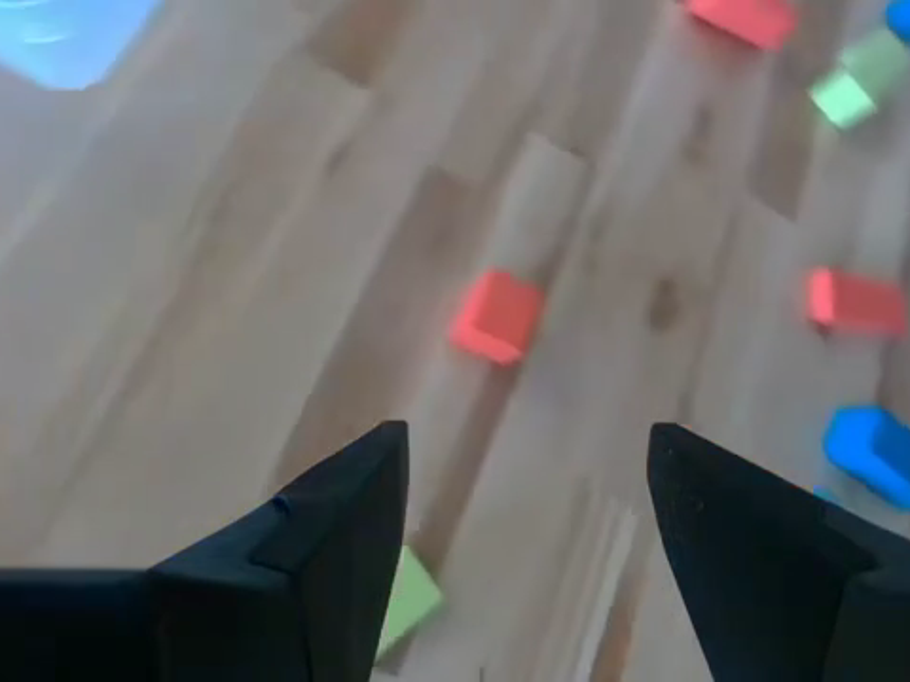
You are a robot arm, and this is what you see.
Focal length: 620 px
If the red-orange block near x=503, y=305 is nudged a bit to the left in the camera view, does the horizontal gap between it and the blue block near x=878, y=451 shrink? No.
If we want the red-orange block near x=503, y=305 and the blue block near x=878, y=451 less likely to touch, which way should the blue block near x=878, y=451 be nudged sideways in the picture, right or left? Right.
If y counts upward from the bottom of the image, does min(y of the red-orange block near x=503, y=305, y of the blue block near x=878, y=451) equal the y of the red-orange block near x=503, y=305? No.
